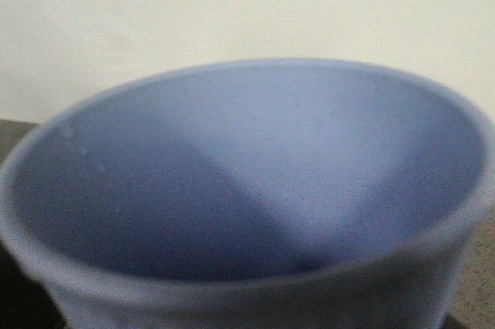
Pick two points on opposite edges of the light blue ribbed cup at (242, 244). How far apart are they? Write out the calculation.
Actual span ~ 6.7 cm
Opposite edges: (4, 244), (467, 244)
Apparent span = 467 - 4 = 463 px
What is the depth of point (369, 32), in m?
0.329
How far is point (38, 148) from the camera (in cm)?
8.7
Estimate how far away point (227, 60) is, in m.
0.365
